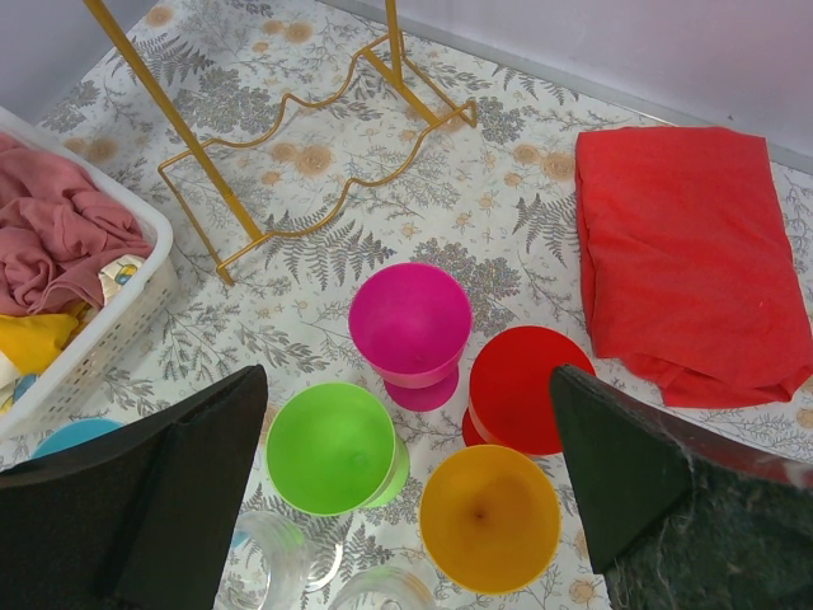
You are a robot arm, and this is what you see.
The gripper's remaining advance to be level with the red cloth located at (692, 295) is 22.9 centimetres.
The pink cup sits 27.1 centimetres from the gripper's fingertips.
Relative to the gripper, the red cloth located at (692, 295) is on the right.
